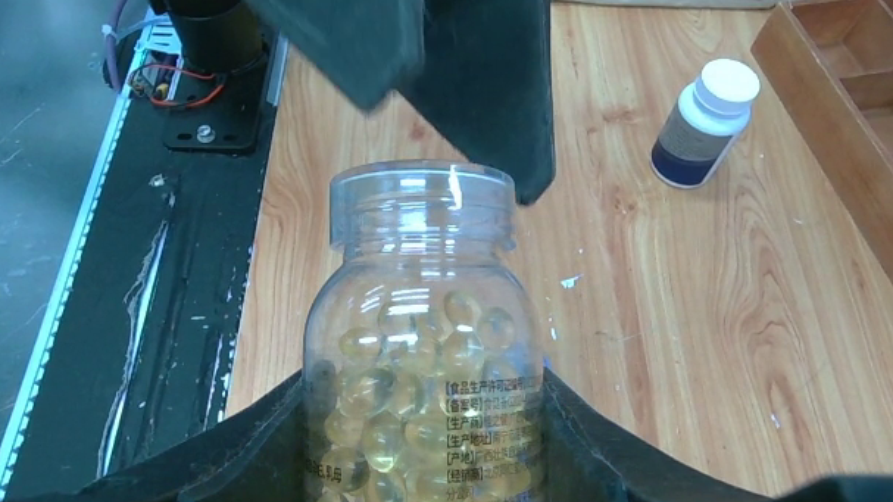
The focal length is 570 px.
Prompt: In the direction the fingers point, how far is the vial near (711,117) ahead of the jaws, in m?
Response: 0.266m

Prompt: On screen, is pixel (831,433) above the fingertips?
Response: no

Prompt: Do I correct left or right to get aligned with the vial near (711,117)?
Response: right

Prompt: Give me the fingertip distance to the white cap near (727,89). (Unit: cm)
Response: 33.3cm

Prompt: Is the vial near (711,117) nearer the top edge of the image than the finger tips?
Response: yes

